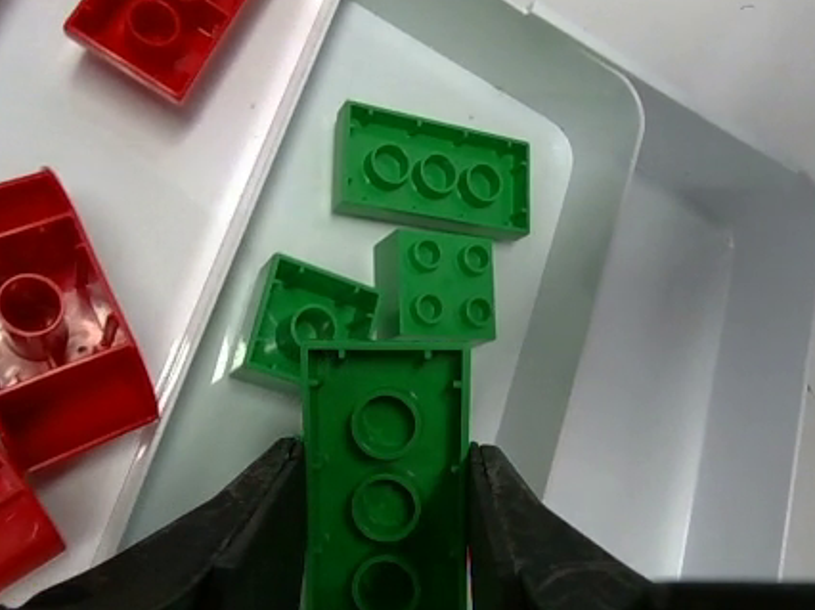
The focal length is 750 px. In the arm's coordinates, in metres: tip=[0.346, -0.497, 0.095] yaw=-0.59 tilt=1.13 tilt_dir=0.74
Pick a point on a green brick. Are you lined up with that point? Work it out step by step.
Green brick: at (385, 463)
Where the gripper would land if it went straight down: (389, 460)
Offset right in the image: about -0.003 m
Offset up in the image: about -0.001 m
Image right, in the arm's axes = (cos(yaw), sin(yaw)) = (cos(-0.59), sin(-0.59)) = (0.831, -0.556)
Image up, in the arm's axes = (-sin(yaw), cos(yaw)) = (0.556, 0.831)
Move = offset right * image right + offset up * image up = -0.003 * (0.831, -0.556) + (-0.001) * (0.556, 0.831) = (-0.003, 0.001) m
Target = tip + move = (0.346, -0.497) + (-0.003, 0.001) = (0.343, -0.496) m
Length of the move = sqrt((-0.003)^2 + 0.001^2) = 0.003 m
Lined up (within 0.02 m)? 0.003 < 0.02, so yes
